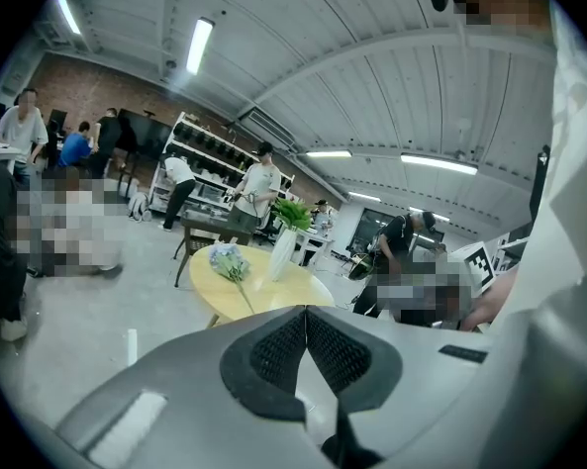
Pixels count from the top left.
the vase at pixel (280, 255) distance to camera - 553 mm
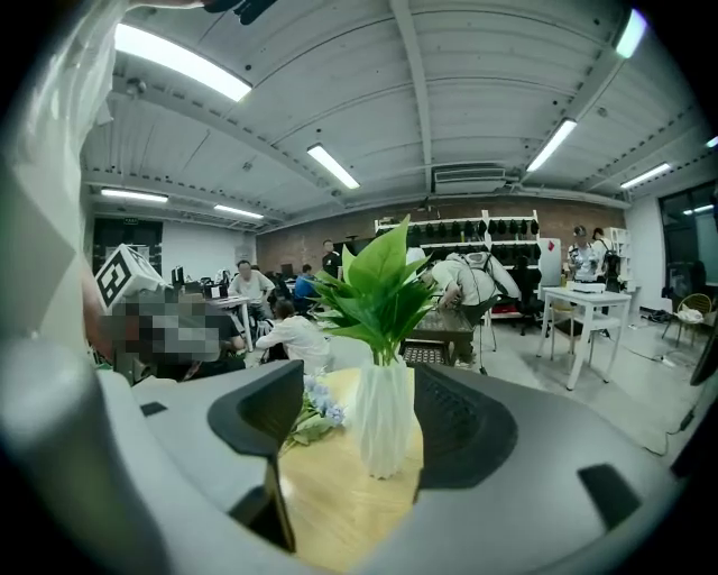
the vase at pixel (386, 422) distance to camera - 156 mm
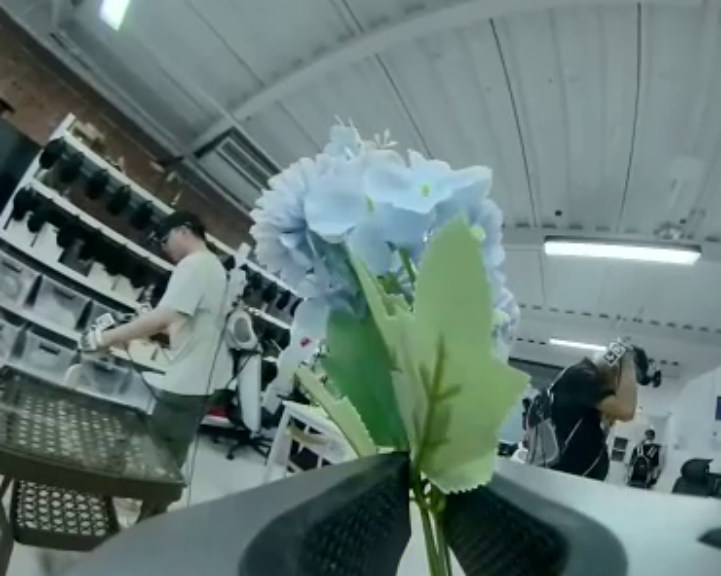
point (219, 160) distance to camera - 2946 mm
